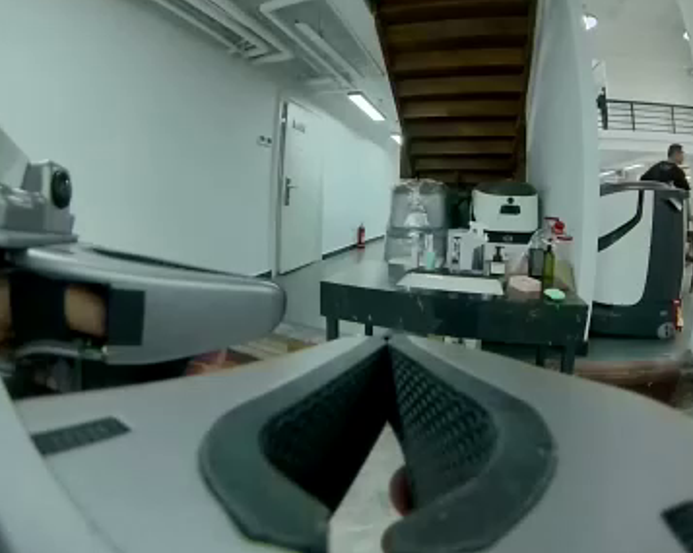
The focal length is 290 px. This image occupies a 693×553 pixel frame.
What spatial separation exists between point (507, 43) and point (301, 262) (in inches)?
133.05

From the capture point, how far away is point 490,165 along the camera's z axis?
9.750ft

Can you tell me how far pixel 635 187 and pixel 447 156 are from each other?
218.3 cm

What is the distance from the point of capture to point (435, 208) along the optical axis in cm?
239.0

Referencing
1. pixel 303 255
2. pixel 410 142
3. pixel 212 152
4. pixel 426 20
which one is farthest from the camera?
pixel 303 255

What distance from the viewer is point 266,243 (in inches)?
128.33

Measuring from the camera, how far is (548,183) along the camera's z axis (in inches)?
76.27

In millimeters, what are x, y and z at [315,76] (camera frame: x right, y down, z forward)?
(-463, -2413, 3056)

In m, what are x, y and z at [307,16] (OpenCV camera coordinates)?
(-0.434, -2.208, 1.910)

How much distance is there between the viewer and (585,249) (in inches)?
52.47

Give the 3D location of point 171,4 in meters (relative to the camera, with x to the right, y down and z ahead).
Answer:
(-1.410, -1.851, 1.430)

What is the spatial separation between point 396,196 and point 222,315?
8.263 ft

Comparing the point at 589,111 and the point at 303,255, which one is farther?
the point at 303,255

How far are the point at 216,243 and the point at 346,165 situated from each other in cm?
265.1

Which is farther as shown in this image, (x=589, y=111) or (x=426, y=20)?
(x=426, y=20)

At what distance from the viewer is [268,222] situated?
3220mm

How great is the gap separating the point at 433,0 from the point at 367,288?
2.097m

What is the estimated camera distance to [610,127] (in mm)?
3897

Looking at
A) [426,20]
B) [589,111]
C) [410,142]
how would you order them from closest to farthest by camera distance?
[589,111]
[426,20]
[410,142]

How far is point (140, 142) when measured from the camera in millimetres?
1788

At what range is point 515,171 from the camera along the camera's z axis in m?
2.868

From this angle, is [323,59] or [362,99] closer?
[323,59]

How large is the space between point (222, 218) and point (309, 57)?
187.5cm
